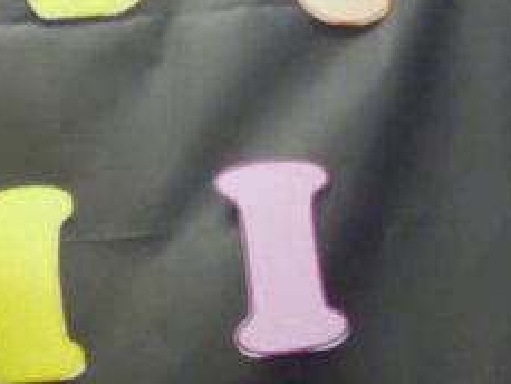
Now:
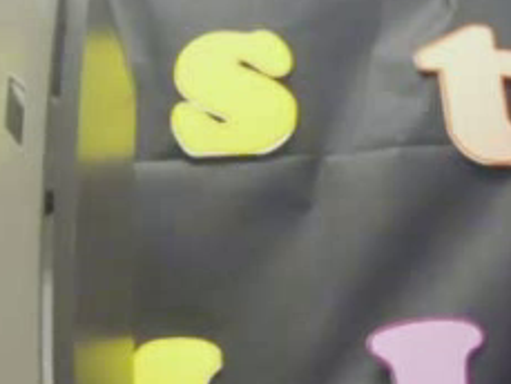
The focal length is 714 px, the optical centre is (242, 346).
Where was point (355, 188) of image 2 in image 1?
[203, 45]
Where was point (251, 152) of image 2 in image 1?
[101, 14]
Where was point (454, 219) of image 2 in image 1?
[299, 72]
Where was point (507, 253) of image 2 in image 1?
[352, 104]
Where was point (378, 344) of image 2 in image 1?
[224, 184]
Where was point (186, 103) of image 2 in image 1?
out of view
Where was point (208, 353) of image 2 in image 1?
[59, 200]
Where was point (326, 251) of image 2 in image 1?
[173, 103]
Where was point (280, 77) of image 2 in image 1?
out of view
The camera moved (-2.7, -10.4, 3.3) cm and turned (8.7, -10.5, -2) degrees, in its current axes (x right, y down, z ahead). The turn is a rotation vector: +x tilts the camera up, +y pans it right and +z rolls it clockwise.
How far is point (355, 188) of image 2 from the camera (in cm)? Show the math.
Same point in image 1: (203, 45)
Lens distortion: too large to triangulate
Depth by eye ≈ 112.8 cm
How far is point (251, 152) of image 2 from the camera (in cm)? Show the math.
Same point in image 1: (101, 14)
Lens distortion: too large to triangulate
Depth by eye ≈ 114.4 cm
